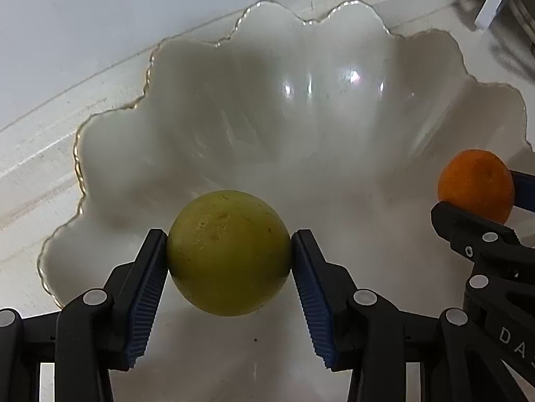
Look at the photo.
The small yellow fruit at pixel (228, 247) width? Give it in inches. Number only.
1.7

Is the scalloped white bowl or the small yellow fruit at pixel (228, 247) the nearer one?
small yellow fruit

